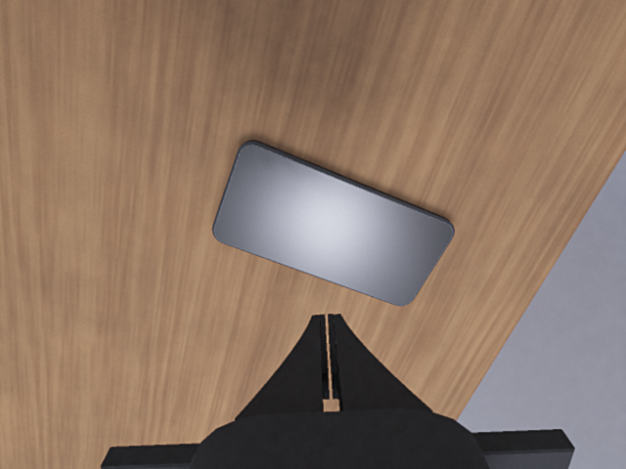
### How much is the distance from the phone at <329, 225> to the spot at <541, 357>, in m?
1.219 m

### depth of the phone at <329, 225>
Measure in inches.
9.4 in

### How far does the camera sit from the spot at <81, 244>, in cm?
25.3 cm

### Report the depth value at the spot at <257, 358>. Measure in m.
0.294 m

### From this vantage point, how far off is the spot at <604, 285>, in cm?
106.2 cm

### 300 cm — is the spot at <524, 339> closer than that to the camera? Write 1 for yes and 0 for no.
1

